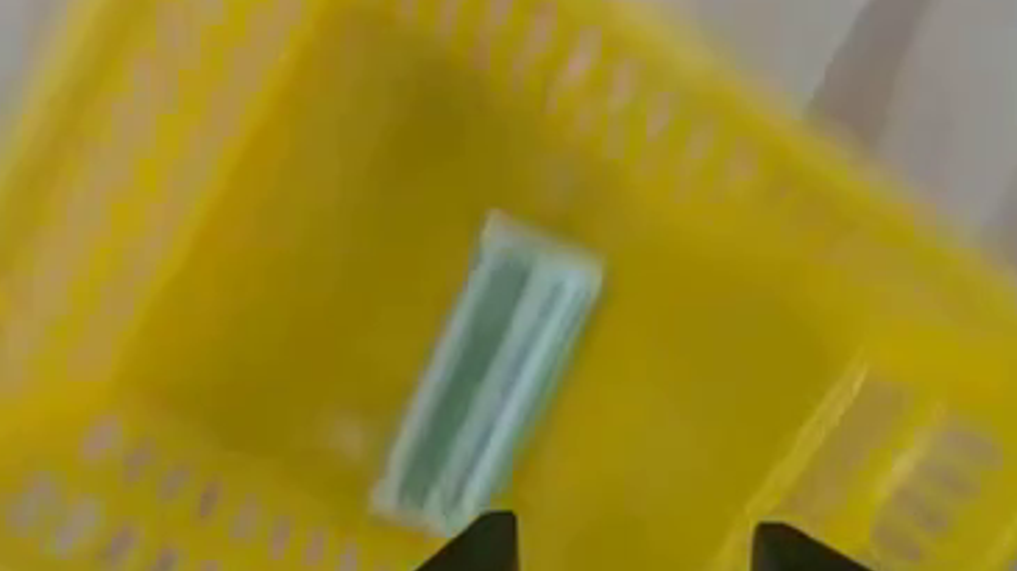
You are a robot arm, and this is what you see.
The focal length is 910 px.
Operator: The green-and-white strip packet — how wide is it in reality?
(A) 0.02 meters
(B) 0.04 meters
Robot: (A) 0.02 meters
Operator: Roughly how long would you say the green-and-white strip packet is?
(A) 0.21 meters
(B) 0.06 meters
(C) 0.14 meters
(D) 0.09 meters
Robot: (B) 0.06 meters
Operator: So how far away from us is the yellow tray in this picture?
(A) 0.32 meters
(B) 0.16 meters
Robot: (B) 0.16 meters
